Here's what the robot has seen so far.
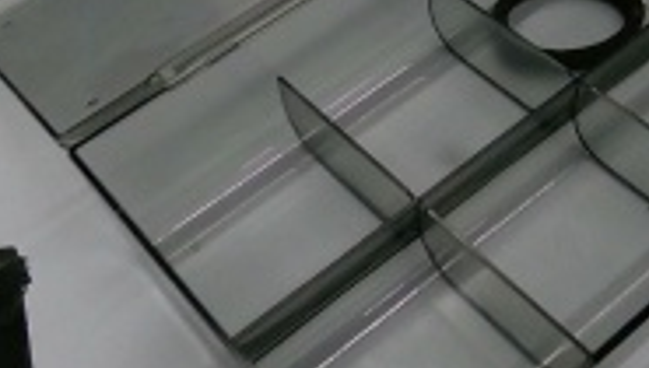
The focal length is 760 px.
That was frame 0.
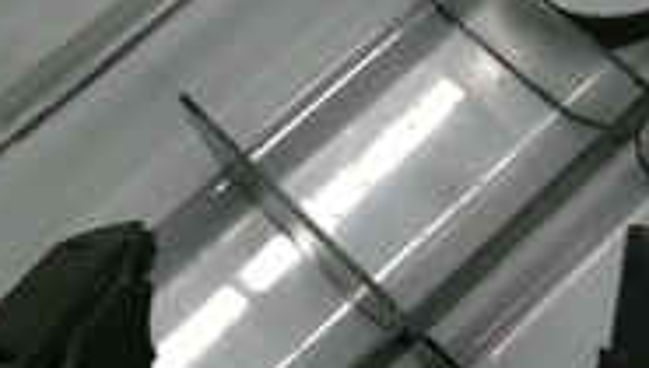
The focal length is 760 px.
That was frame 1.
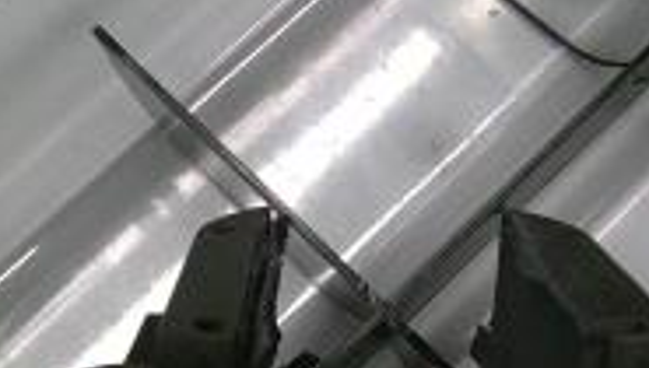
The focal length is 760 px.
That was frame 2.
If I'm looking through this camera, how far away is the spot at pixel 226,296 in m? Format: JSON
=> {"answer_m": 0.07}
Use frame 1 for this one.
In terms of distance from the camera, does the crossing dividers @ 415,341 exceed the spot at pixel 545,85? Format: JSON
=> {"answer": false}
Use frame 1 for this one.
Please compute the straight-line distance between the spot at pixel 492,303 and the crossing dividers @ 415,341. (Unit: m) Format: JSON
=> {"answer_m": 0.03}
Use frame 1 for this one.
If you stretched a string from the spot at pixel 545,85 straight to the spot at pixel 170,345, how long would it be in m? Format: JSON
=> {"answer_m": 0.09}
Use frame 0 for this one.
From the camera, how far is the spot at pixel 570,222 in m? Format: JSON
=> {"answer_m": 0.21}
